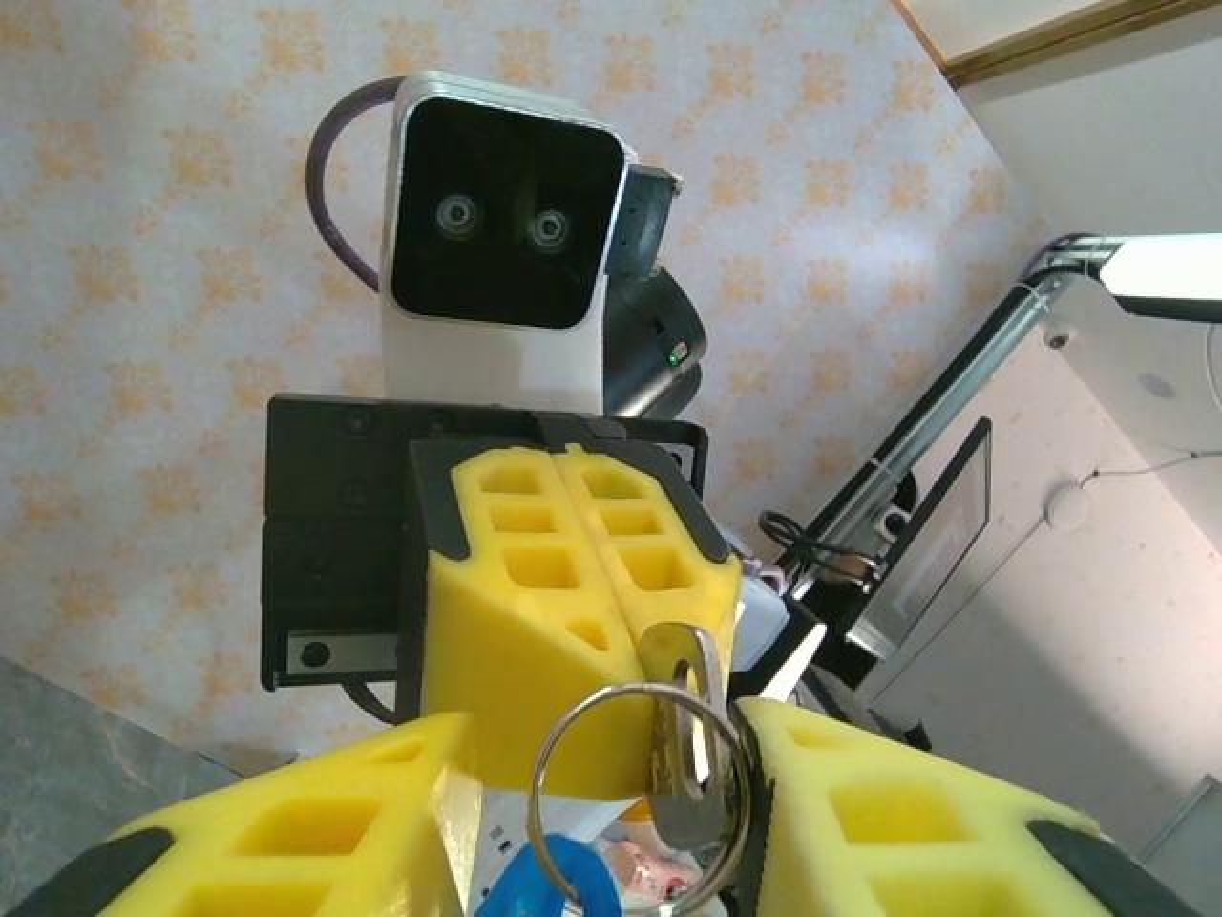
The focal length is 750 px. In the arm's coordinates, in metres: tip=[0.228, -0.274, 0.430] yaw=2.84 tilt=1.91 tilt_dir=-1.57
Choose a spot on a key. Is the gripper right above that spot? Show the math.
Key: pixel (686, 734)
Where the gripper would land: (611, 738)
Error right in the picture ≈ 0.004 m
Error up in the picture ≈ -0.009 m
Picture right, in the arm's axes = (cos(yaw), sin(yaw)) = (cos(2.84), sin(2.84)) = (-0.955, 0.297)
Picture up, in the arm's axes = (-sin(yaw), cos(yaw)) = (-0.297, -0.955)
Move = error right × picture right + error up × picture up = 0.004 × (-0.955, 0.297) + (-0.009) × (-0.297, -0.955) = (-0.001, 0.010) m
Goal = tip + move = (0.228, -0.274) + (-0.001, 0.010) = (0.227, -0.264) m
Distance to move = √((-0.001)² + 0.010²) = 0.010 m
Lined up (within 0.02 m)? 0.010 < 0.02, so yes
